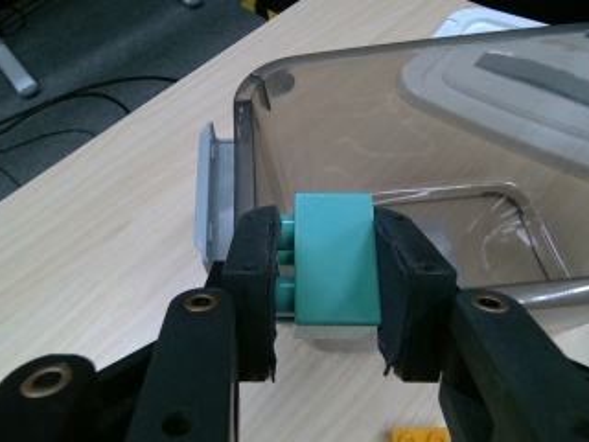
| z offset the surface at x=67, y=161 from the surface at x=455, y=59 (mm) | 147 |
| distance camera to the surface at x=173, y=236 (mm) | 332 |
| the smooth teal plastic brick seen at x=337, y=256 observed depth (mm) | 97 |
